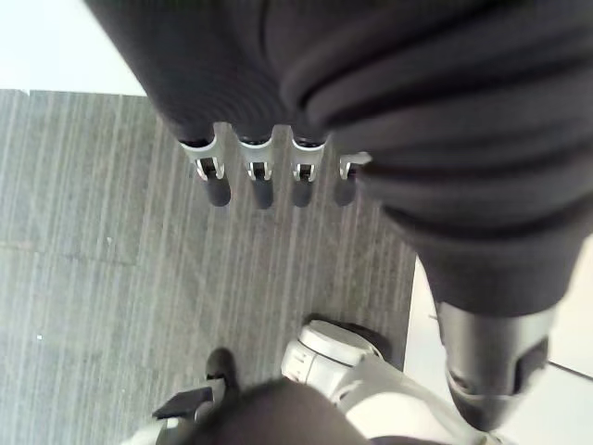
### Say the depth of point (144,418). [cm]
60.5 centimeters

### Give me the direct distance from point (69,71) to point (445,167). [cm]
83.1 centimeters

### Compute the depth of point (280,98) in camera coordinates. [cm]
7.6 centimeters

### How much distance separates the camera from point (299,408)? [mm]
101 millimeters

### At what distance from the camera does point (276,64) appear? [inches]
2.5 inches

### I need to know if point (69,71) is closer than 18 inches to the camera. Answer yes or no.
no

